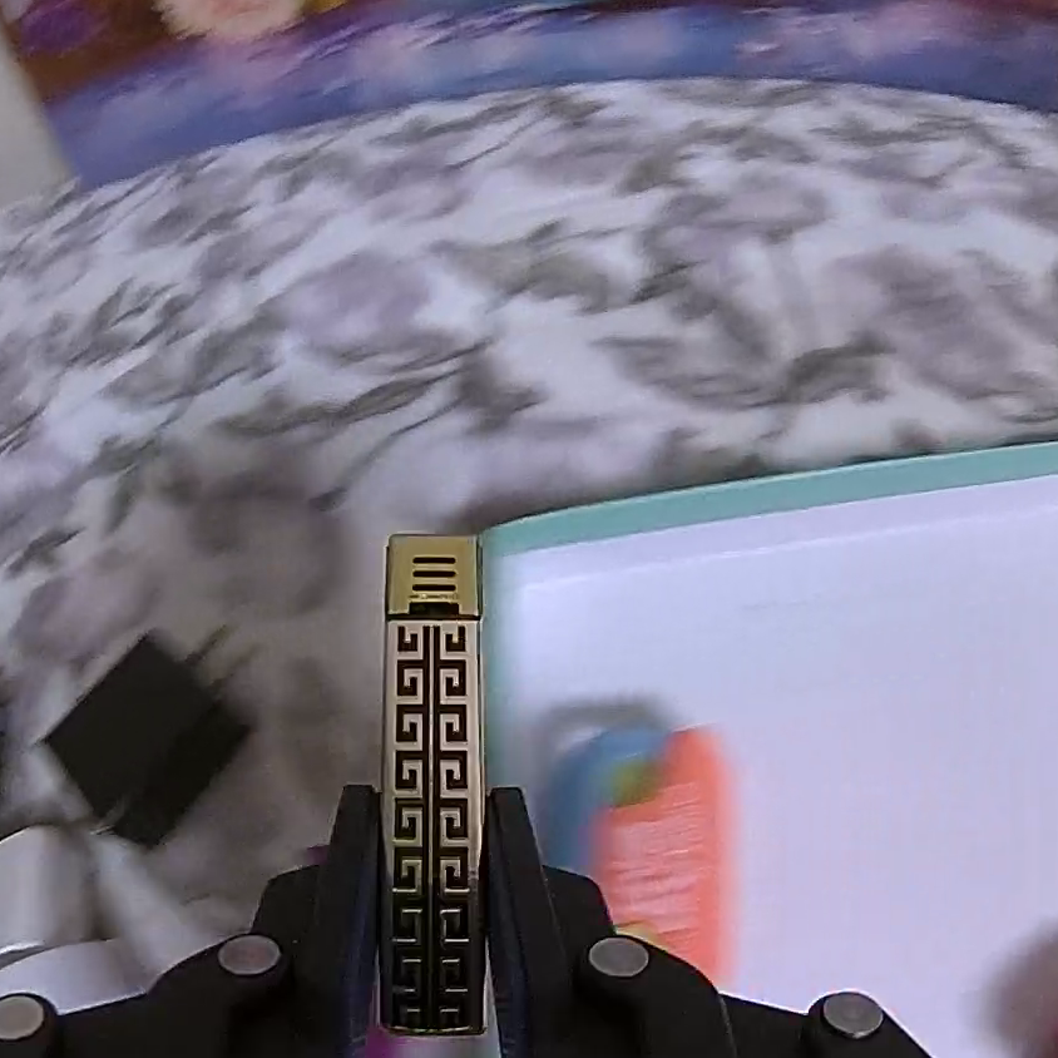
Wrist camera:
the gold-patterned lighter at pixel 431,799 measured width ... 1.4cm
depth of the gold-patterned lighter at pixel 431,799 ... 10.7cm
